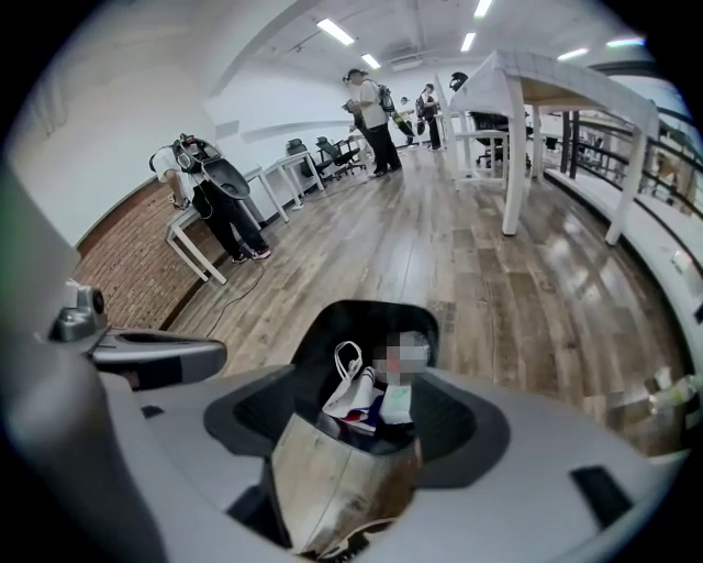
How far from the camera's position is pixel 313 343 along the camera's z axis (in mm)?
318

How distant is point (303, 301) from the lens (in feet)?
2.629

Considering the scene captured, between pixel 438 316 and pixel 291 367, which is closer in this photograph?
pixel 291 367

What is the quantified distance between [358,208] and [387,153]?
1538 millimetres

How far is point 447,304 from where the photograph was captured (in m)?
0.526

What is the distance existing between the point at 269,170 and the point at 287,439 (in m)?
2.914

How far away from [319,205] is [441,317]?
2112 millimetres

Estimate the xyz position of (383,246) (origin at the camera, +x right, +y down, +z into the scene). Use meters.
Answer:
(0.171, -0.227, 0.884)

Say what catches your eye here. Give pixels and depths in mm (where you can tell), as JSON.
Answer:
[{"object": "bag", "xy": [348, 384], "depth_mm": 323}, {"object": "carton", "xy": [401, 401]}]

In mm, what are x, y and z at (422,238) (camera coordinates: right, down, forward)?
(369, -267, 824)

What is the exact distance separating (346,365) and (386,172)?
2818mm

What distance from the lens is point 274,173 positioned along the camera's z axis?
2.434m

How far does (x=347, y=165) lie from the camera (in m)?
3.401

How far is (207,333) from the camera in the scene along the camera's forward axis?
3.122ft

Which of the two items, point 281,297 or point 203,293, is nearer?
point 281,297

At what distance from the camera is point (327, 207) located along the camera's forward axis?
1837 millimetres

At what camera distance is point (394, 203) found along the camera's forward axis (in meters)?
1.260

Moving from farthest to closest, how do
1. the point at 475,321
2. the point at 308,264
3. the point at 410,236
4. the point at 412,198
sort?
1. the point at 412,198
2. the point at 308,264
3. the point at 410,236
4. the point at 475,321
